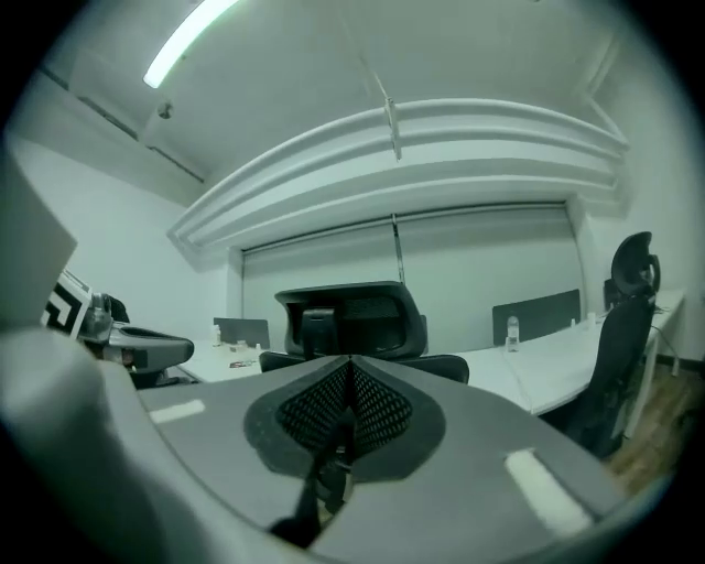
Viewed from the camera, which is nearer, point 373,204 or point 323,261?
point 373,204

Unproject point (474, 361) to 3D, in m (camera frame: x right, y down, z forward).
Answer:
(0.587, 0.411, 0.656)

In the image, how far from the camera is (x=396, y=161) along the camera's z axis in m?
0.995

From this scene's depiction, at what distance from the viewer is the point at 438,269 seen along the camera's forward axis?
1.125 m

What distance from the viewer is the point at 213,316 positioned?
4.889ft

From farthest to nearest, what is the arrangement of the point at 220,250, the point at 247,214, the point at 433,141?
the point at 220,250
the point at 247,214
the point at 433,141

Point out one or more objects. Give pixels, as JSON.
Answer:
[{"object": "chair", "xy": [350, 318]}]

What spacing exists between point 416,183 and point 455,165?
0.300m

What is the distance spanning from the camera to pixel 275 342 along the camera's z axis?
1441mm

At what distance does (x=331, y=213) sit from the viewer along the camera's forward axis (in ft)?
4.081

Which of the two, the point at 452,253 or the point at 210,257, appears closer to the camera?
the point at 452,253

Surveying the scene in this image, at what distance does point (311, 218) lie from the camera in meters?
1.293

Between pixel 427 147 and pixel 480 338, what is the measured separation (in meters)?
1.406

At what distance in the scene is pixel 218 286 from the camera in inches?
59.83

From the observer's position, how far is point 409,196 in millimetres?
1077

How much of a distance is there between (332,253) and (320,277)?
8.70 inches

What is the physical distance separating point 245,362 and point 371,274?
3.497ft

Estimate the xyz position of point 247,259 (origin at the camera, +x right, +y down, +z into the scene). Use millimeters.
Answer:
(-1199, -203, 1694)
